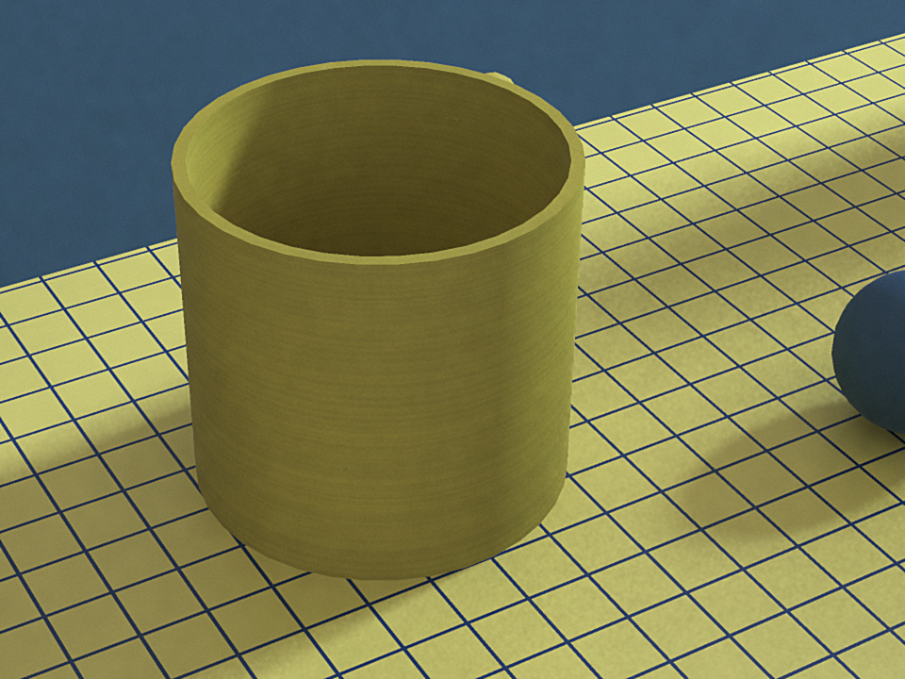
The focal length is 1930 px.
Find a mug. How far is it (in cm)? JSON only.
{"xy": [379, 355], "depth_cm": 38.9}
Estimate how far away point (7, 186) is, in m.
0.897
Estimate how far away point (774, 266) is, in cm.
53.0
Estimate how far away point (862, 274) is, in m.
0.527
